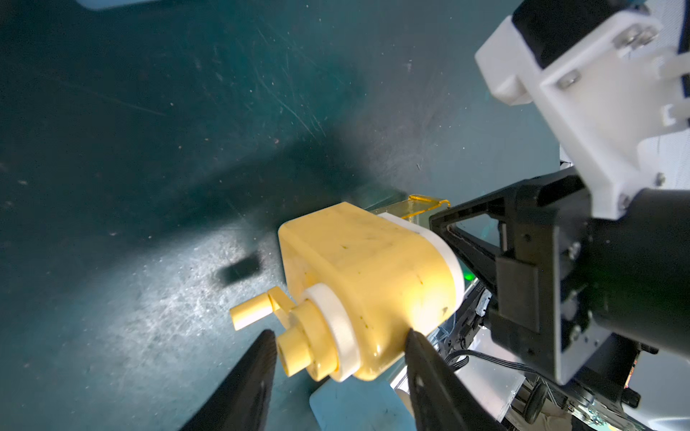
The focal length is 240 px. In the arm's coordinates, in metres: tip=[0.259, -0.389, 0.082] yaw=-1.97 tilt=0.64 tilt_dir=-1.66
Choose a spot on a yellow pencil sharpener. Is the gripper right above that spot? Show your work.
Yellow pencil sharpener: pixel (358, 268)
Where the gripper would land: (342, 346)
Gap right in the picture ≈ 0.010 m
Gap up in the picture ≈ 0.028 m
Picture right, in the arm's axes = (cos(yaw), sin(yaw)) = (cos(-1.97), sin(-1.97)) = (-0.389, -0.921)
Picture up, in the arm's axes = (-sin(yaw), cos(yaw)) = (0.921, -0.389)
Move = gap right × picture right + gap up × picture up = 0.010 × (-0.389, -0.921) + 0.028 × (0.921, -0.389) = (0.022, -0.020) m
Goal = tip + move = (0.259, -0.389) + (0.022, -0.020) = (0.281, -0.409) m
Length of the move = √(0.022² + (-0.020)²) = 0.030 m
Lined up (within 0.02 m)? 0.030 ≥ 0.02, so no
